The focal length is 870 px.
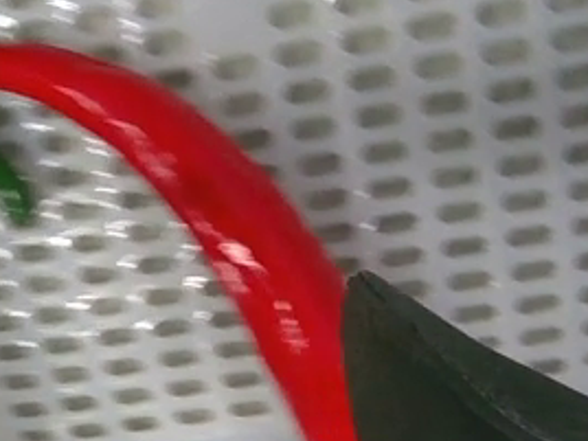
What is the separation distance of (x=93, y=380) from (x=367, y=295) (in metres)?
0.129

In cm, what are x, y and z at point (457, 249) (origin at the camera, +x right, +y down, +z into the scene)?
(4.1, 0.7, 22.9)

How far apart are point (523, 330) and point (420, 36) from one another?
0.082m

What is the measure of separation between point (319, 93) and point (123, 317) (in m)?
0.080

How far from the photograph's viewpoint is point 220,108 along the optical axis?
0.214 meters

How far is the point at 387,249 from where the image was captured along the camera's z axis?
22.8 centimetres

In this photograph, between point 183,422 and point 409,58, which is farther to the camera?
point 183,422

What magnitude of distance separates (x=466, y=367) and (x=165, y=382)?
150 millimetres

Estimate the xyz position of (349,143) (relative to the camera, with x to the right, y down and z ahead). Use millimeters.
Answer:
(13, -19, 218)

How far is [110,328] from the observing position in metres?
0.234

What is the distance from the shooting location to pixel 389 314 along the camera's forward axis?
12.3 centimetres

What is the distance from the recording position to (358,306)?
0.138 metres

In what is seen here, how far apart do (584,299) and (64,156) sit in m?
0.138

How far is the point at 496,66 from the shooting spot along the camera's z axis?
8.38 inches

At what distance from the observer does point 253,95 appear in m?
0.213

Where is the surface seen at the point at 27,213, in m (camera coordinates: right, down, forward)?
(-0.068, -0.002, 0.214)

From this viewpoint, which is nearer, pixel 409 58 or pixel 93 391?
pixel 409 58

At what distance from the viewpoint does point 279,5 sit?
206 mm

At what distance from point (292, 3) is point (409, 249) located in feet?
0.228

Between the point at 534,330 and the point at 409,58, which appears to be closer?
the point at 409,58

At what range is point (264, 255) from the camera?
0.200 m
